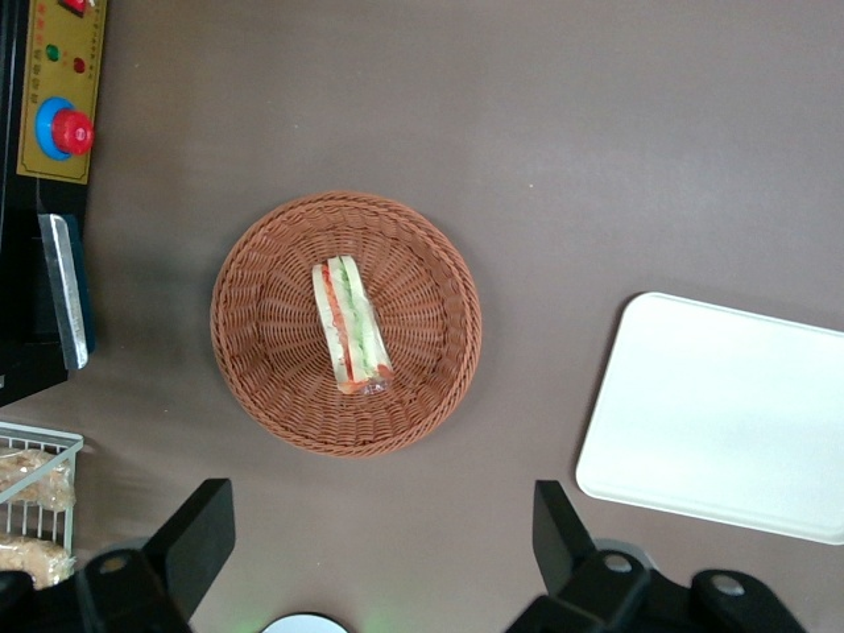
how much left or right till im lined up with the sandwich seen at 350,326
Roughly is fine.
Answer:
6 cm left.
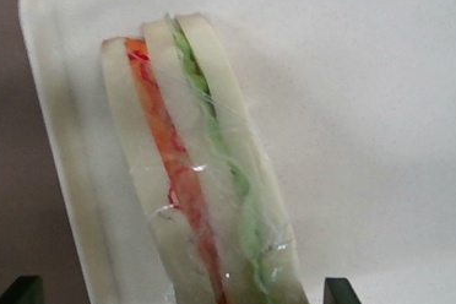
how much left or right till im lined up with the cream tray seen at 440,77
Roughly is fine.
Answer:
11 cm right.
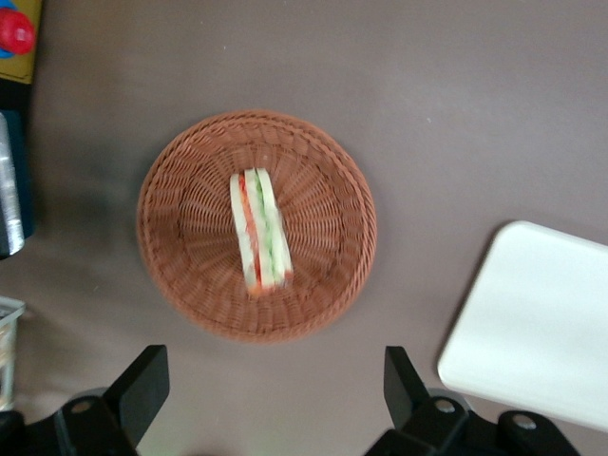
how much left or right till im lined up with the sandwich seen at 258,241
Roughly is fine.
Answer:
4 cm left.
